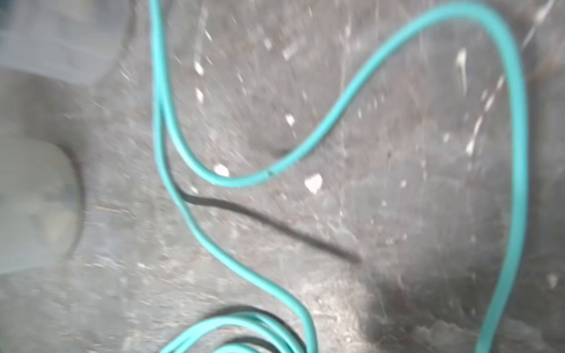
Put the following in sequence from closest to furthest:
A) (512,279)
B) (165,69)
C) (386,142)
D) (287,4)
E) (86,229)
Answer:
(512,279)
(386,142)
(287,4)
(165,69)
(86,229)

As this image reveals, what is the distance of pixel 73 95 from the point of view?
0.748ft

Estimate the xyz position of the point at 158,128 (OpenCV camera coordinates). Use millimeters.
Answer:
(-65, -23, 178)

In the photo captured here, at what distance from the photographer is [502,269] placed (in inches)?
3.41

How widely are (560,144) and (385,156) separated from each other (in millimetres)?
51

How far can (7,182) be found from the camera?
0.618ft

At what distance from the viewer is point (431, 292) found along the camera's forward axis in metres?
0.097

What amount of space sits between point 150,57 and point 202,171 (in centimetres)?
7.1

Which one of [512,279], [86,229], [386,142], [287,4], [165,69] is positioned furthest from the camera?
[86,229]

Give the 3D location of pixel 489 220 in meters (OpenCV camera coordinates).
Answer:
(0.066, 0.013, 0.089)

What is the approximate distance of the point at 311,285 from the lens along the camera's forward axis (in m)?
0.124

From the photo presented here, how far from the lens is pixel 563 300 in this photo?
0.254ft

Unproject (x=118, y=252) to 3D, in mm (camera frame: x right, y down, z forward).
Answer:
(-99, 45, 198)

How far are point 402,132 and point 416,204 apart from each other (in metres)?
0.025

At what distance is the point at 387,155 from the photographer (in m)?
0.109

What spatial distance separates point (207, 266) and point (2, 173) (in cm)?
12.6

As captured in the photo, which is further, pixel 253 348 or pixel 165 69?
pixel 165 69

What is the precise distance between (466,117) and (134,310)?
0.198m

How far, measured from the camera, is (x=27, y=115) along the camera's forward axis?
0.265 metres

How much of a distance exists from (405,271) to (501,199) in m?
0.038

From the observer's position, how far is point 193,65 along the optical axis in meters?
0.166

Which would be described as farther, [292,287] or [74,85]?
[74,85]

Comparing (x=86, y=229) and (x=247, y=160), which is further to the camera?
(x=86, y=229)
